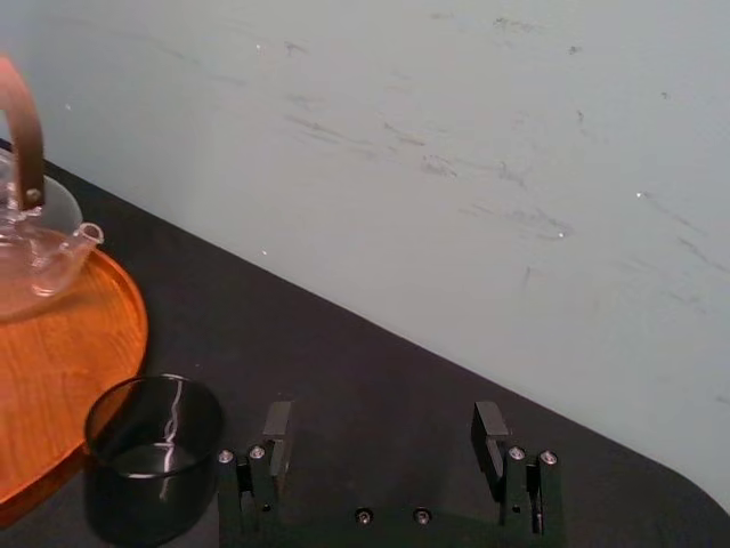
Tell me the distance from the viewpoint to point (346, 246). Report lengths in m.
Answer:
Somewhere near 0.449 metres.
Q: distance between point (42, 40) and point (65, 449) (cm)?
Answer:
47.6 centimetres or so.
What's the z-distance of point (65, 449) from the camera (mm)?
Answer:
Point (65, 449) sits about 253 millimetres away.
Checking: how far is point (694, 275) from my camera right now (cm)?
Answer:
34.7 centimetres from the camera.
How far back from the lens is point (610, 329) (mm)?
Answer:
Its depth is about 386 millimetres.
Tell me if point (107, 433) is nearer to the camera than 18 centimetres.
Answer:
no
